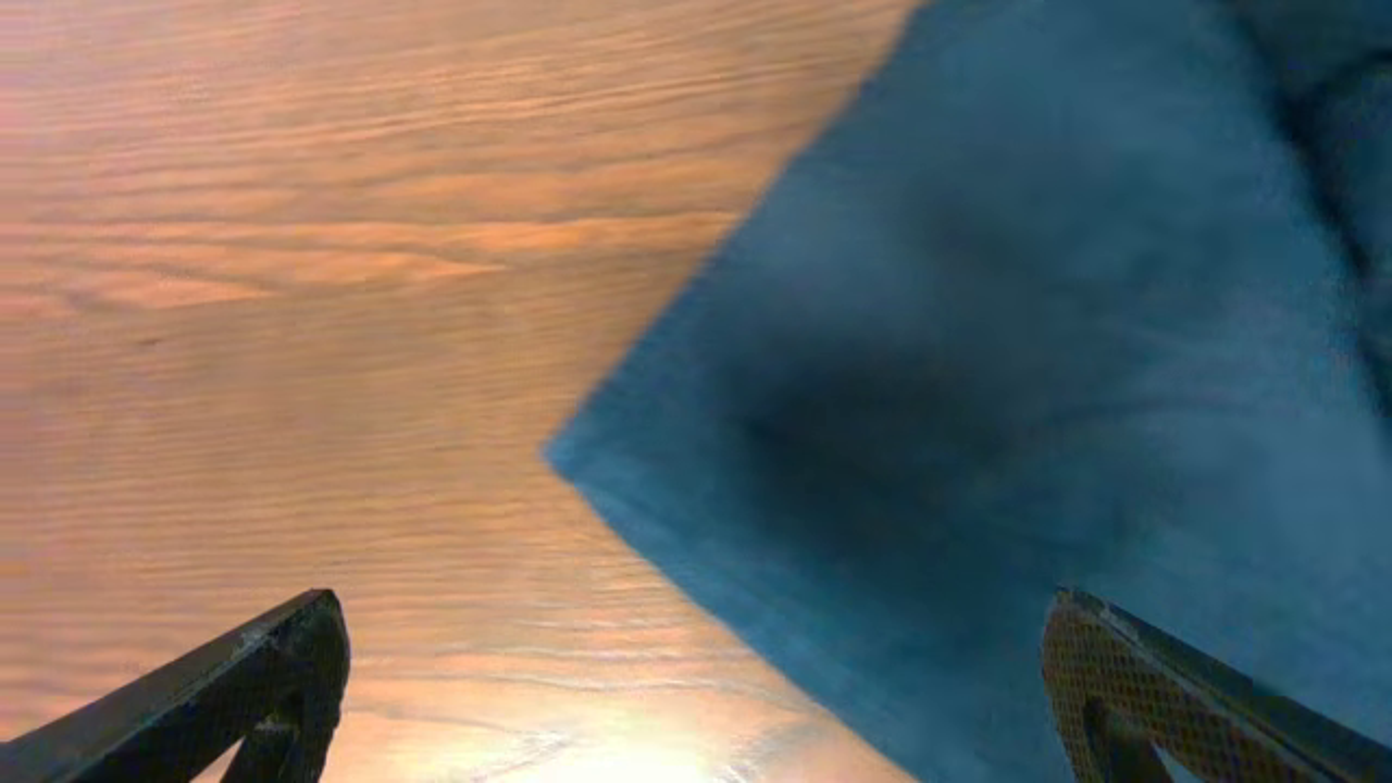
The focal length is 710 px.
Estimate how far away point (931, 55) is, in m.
0.281
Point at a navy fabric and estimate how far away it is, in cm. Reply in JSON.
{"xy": [992, 388], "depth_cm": 24.8}
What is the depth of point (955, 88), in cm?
27.4
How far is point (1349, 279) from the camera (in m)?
0.222
